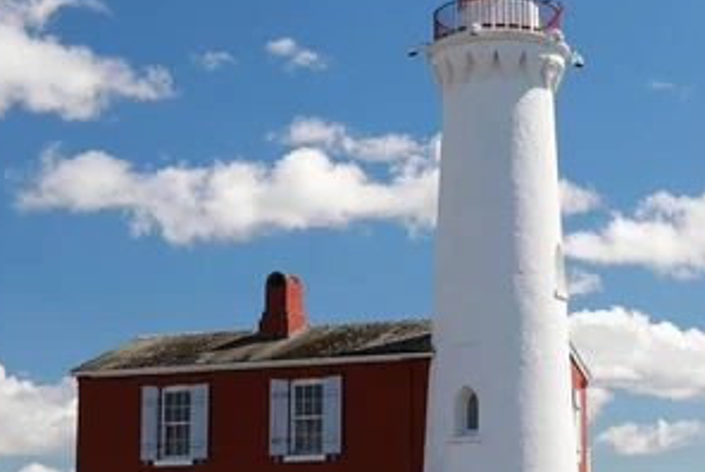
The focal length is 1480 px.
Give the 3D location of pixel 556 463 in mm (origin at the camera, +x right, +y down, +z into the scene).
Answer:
(3863, 4320, 27797)

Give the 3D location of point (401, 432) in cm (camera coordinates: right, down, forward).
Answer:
(96, 388, 2909)

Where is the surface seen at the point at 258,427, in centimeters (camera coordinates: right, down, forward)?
(-192, 393, 3040)

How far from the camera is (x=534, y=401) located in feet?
91.2

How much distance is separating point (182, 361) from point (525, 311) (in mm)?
7828

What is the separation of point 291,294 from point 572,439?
24.0 ft

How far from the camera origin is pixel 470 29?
2917cm

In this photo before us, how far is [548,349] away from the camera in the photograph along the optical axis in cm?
2812

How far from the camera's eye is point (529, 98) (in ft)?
95.4

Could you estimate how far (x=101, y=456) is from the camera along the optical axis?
3173cm

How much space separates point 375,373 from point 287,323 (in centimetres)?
317

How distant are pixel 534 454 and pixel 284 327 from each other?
6850 mm

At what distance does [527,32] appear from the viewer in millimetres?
28901

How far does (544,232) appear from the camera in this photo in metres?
28.6

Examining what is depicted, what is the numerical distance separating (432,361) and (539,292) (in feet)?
8.29

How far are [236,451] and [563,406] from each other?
6.92 meters

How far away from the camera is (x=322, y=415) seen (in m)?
29.9

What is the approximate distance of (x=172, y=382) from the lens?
103 feet
